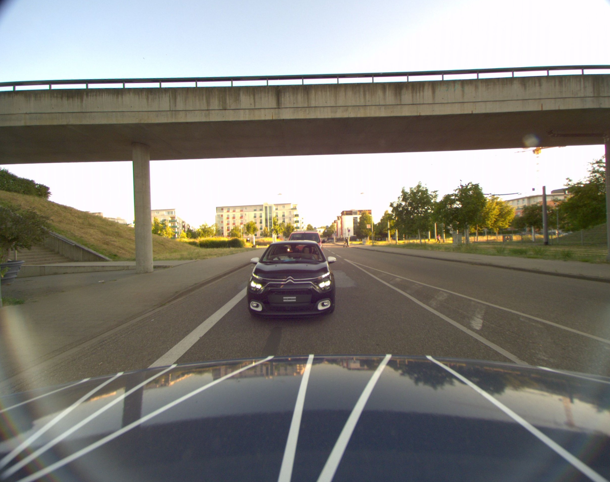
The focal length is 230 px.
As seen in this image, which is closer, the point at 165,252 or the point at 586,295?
the point at 586,295

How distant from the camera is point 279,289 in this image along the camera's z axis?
392cm

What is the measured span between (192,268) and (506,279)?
44.9 ft

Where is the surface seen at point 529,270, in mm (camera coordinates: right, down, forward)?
(9795, 1271, 9645)

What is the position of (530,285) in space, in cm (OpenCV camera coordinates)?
(734, 144, 719)

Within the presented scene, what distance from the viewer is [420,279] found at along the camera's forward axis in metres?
8.58

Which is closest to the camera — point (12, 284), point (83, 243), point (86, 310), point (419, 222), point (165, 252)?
point (86, 310)

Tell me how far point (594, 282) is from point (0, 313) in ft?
53.4

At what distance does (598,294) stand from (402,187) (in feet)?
78.4

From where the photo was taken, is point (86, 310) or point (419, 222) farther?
point (419, 222)

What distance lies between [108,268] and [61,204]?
17.0m

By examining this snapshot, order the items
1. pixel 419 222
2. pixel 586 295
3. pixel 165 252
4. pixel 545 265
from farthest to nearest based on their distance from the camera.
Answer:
pixel 419 222 → pixel 165 252 → pixel 545 265 → pixel 586 295

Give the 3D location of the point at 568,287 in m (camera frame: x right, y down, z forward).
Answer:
(8.14, 1.45, 6.79)

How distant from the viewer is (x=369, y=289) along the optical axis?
7.10m

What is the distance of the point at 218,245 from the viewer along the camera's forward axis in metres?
35.2

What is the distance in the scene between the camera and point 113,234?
20885mm

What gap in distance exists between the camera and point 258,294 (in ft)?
13.3

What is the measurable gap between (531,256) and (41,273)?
90.4ft

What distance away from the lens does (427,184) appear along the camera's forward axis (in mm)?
26822

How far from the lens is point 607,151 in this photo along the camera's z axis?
9.59 m

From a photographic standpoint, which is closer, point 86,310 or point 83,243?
point 86,310

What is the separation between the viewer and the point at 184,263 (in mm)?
14093

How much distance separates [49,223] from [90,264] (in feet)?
18.7
